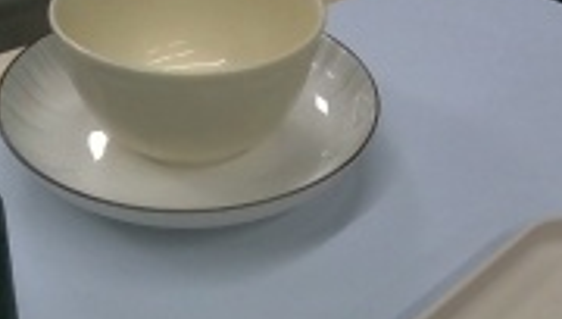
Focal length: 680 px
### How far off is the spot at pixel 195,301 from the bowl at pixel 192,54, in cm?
14.3 cm

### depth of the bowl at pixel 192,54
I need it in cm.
35.3 cm

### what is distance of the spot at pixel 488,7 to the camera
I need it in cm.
48.5 cm

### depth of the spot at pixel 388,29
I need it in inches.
17.7 in

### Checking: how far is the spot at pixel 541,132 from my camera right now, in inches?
14.5 in

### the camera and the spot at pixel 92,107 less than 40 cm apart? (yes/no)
yes

